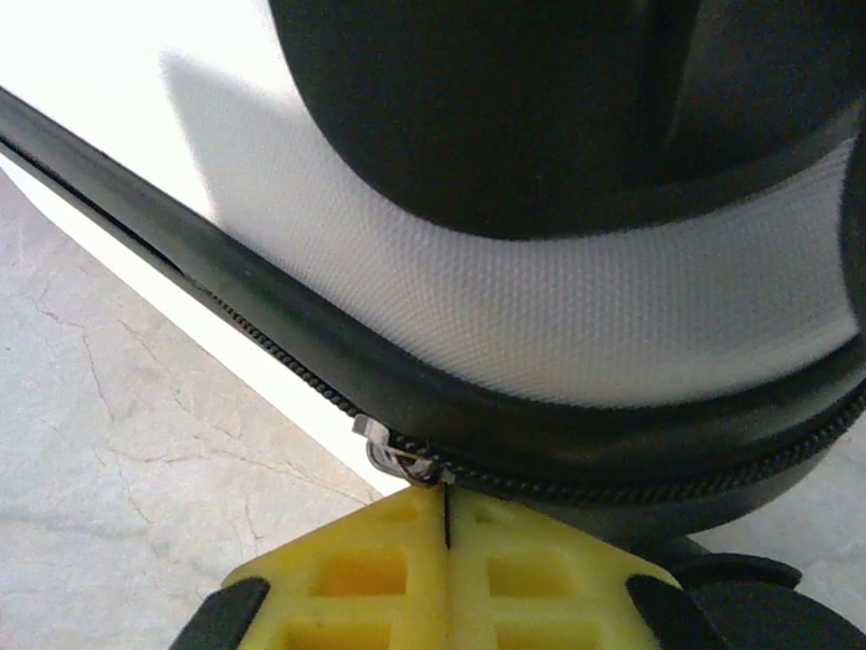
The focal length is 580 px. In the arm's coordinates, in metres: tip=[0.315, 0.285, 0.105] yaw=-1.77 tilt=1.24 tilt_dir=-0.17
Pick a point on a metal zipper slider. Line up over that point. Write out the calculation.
Metal zipper slider: at (393, 456)
Spot straight below the gripper: (447, 516)
Error right in the image: about -0.007 m
Error up in the image: about 0.003 m
Image right, in the arm's axes = (cos(yaw), sin(yaw)) = (cos(-1.77), sin(-1.77)) = (-0.198, -0.980)
Image up, in the arm's axes = (-sin(yaw), cos(yaw)) = (0.980, -0.198)
Move = error right * image right + error up * image up = -0.007 * (-0.198, -0.980) + 0.003 * (0.980, -0.198) = (0.004, 0.006) m
New position = tip + move = (0.315, 0.285) + (0.004, 0.006) = (0.319, 0.291) m
Distance to move = sqrt(0.004^2 + 0.006^2) = 0.007 m
Lined up before the move (within 0.02 m)? 0.007 < 0.02, so yes
